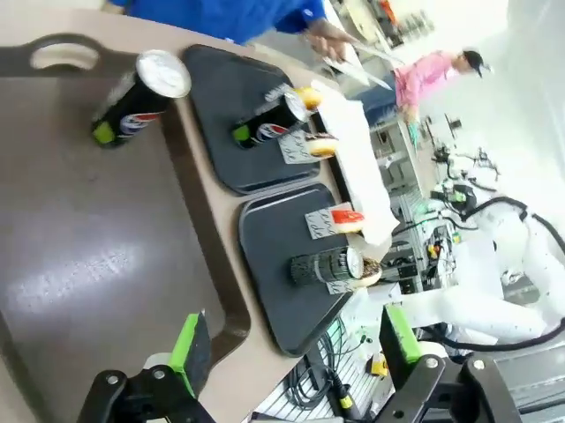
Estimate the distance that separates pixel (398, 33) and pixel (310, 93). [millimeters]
Roughly 3903 millimeters.
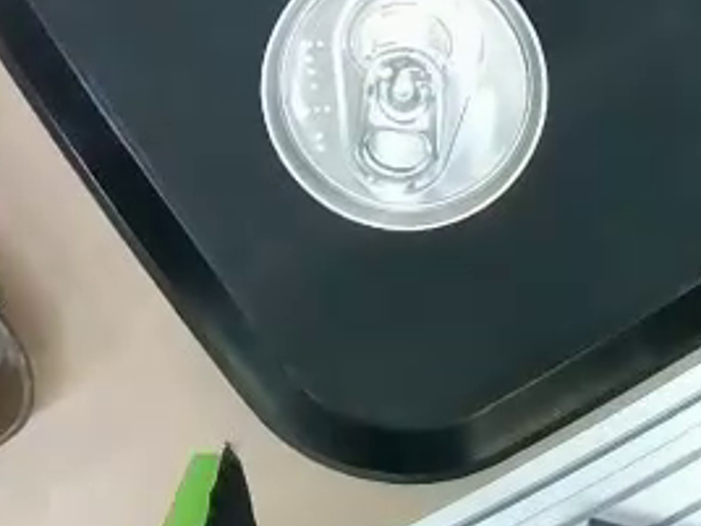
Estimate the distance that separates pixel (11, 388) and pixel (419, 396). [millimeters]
Roughly 145 millimeters.
